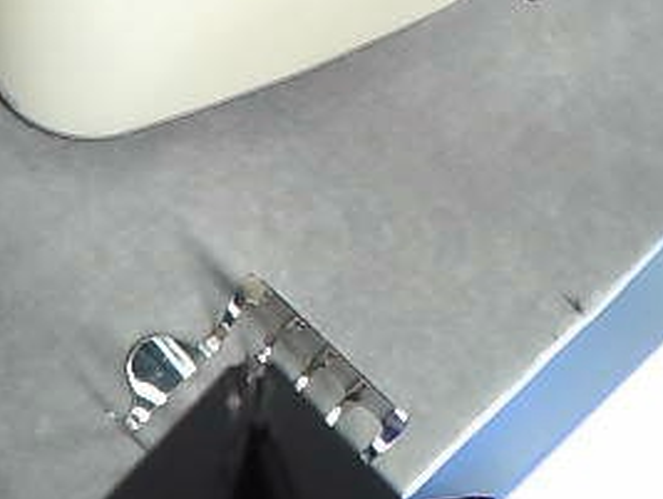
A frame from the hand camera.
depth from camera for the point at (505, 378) ~49.0 centimeters
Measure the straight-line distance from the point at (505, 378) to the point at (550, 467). ~4.0 centimeters
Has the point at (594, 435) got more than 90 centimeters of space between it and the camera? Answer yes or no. No
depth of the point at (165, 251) ~47.8 centimeters
